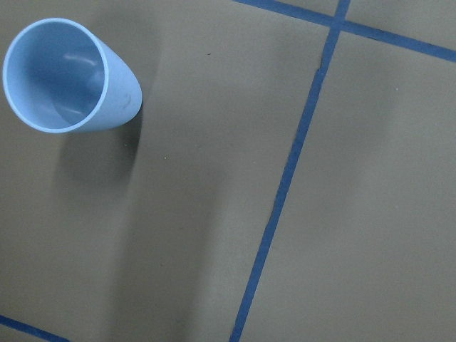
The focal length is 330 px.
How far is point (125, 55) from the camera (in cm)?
32.9
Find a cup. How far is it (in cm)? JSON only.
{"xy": [67, 83], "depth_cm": 29.8}
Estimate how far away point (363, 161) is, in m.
0.318
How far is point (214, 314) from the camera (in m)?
0.341
